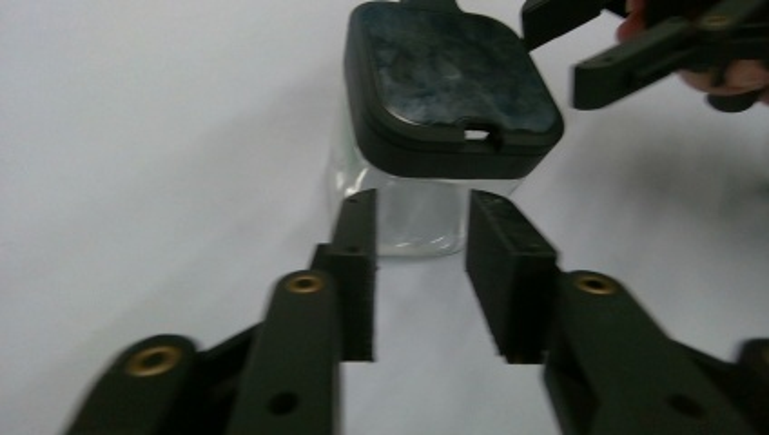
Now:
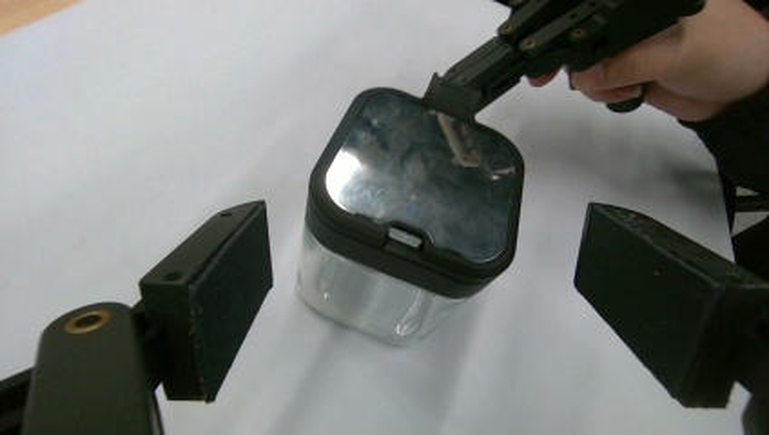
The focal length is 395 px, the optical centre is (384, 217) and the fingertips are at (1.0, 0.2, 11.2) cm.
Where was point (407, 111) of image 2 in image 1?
[404, 18]
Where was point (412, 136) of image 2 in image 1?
[424, 41]
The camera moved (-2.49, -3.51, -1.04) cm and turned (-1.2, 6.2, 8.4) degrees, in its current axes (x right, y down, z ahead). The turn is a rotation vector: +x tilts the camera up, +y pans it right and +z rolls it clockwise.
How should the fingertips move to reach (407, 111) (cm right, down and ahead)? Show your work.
Same point in image 1: (404, 18)
Lens distortion: small
Corrected for the turn = (404, 18) rotated by (1.2, -6.2, -8.4) degrees = (331, 9)
Disparity in y = 9 - 111 = -102 px
Pixels from centre = 9 - 217 = -208 px
Depth = (focal length * move down - pixels from centre * move ahead) / disparity = (395 * (-3.51) - (-208) * (-1.04)) / (-102) = (-1386.45 - 216.32) / (-102) = -1602.77 / (-102) = 15.7 cm
Right of the camera = (x - centre x) * depth / focal length = (407 - 384) * 15.7 / 395 = 0.9 cm
Down from the camera = (y - centre y) * depth / focal length = (111 - 217) * 15.7 / 395 = -4.2 cm
From the fingertips = (right, down, depth) - fingertips = (0.9, -4.2, 15.7) - (1.0, 0.2, 11.2) = (-0.1, -4.4, 4.5) cm
Is that point where the fingertips would close? no
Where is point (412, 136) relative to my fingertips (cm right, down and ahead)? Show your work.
Same point in image 1: (424, 41)
Lens distortion: small
Corrected for the turn = (424, 41) rotated by (1.2, -6.2, -8.4) degrees = (355, 30)
Disparity in y = 30 - 136 = -106 px
Pixels from centre = 30 - 217 = -187 px
Depth = (focal length * move down - pixels from centre * move ahead) / disparity = (395 * (-3.51) - (-187) * (-1.04)) / (-106) = (-1386.45 - 194.48) / (-106) = -1580.93 / (-106) = 14.9 cm
Right of the camera = (x - centre x) * depth / focal length = (412 - 384) * 14.9 / 395 = 1.1 cm
Down from the camera = (y - centre y) * depth / focal length = (136 - 217) * 14.9 / 395 = -3.1 cm
From the fingertips = (right, down, depth) - fingertips = (1.1, -3.1, 14.9) - (1.0, 0.2, 11.2) = (0.1, -3.3, 3.7) cm
Is that point where the fingertips would close? no
